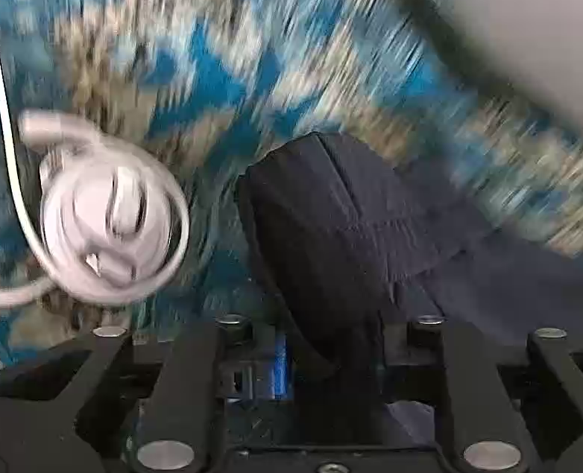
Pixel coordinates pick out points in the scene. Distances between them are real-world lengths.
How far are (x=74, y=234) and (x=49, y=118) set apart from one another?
5.2 centimetres

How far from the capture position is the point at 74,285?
8.67 inches

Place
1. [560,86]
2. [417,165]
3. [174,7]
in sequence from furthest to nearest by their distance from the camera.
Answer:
[560,86] > [417,165] > [174,7]

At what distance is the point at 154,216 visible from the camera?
24.8cm

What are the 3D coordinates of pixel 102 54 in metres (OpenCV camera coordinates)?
(-0.091, -0.084, 0.245)

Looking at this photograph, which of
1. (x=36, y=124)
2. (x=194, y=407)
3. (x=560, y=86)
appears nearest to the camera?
(x=194, y=407)

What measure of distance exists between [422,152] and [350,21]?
0.11 meters

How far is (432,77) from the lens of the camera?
1.353 feet

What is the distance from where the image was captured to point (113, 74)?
249 millimetres

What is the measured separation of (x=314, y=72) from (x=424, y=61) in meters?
0.12

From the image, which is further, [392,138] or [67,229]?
[392,138]

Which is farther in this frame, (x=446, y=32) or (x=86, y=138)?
(x=446, y=32)

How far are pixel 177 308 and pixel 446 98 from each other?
0.27 m

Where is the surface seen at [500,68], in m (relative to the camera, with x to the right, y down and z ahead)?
(0.158, -0.126, 0.391)

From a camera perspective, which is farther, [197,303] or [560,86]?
[560,86]

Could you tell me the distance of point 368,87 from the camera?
0.38 meters

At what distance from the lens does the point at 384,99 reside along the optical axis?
39.1cm

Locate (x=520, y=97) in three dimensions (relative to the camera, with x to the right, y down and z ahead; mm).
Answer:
(175, -104, 394)

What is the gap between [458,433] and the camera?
68 millimetres

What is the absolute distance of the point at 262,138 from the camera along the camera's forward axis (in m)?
0.32

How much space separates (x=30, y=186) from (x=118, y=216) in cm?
4.1

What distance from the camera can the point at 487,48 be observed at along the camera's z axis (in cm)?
41.0

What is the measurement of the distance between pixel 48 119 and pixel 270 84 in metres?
0.14
